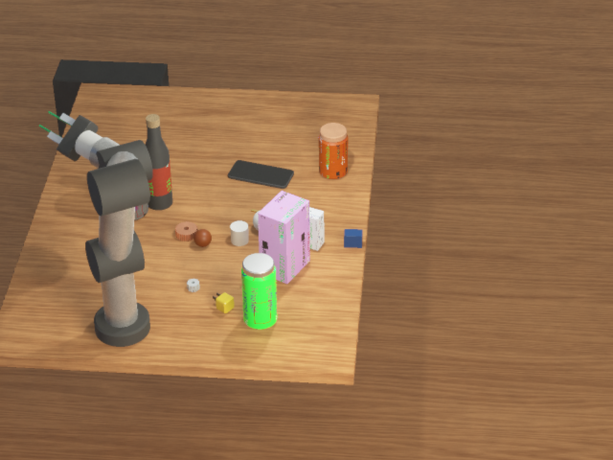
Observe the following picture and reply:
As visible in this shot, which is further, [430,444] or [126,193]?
[430,444]

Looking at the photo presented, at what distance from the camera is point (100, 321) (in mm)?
3300

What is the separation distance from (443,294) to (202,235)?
1.19m

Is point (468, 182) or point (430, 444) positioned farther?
point (468, 182)

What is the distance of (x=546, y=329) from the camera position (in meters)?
4.41

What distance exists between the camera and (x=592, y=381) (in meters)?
4.24

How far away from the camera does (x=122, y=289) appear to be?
126.99 inches

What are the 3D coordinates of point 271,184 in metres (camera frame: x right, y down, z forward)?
(-0.080, -0.104, 3.709)

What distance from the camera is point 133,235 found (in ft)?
10.47

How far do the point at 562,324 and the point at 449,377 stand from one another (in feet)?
1.25

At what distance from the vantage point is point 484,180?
16.221 feet

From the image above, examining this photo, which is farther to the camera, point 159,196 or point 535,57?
point 535,57

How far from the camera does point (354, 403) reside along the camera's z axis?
4.19 m

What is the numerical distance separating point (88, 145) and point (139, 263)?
32.7 cm

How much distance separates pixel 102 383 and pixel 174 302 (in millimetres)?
930

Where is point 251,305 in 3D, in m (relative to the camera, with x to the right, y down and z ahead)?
(-0.112, 0.153, 3.285)

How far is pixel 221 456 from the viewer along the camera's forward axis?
13.268 feet
